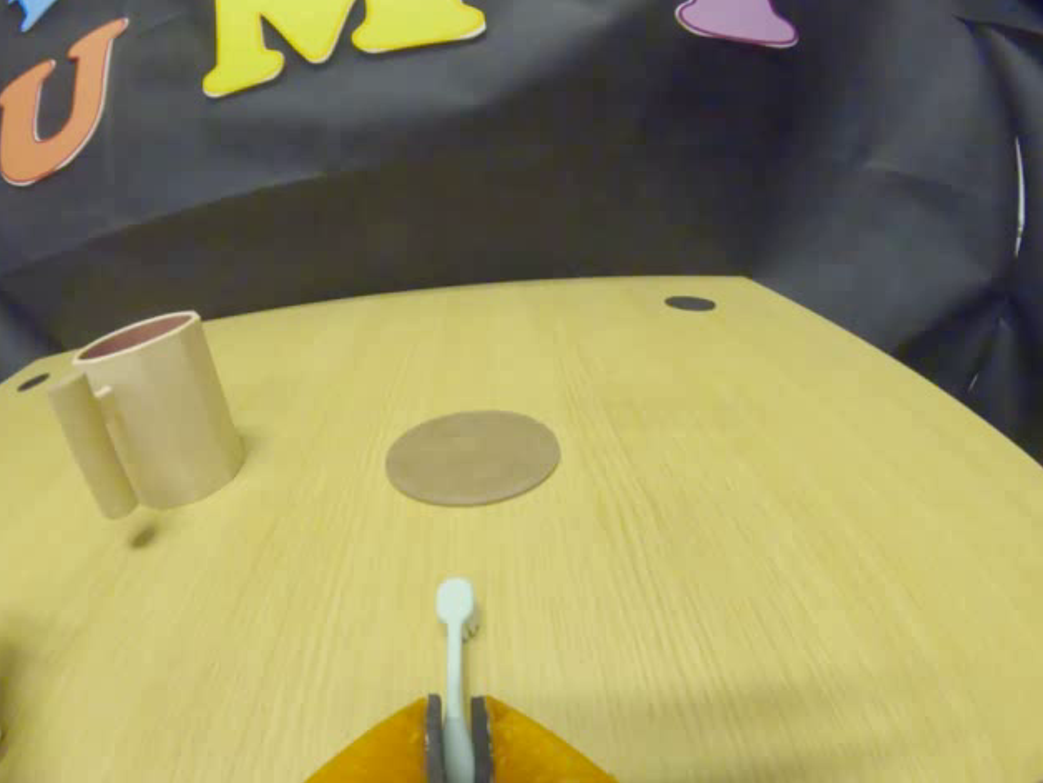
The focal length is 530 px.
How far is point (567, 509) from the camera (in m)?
0.225
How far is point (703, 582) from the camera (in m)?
0.179
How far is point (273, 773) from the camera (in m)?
0.126
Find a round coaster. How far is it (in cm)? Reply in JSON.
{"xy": [479, 456], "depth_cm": 26.9}
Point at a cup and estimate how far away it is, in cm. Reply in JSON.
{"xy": [138, 398], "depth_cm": 21.7}
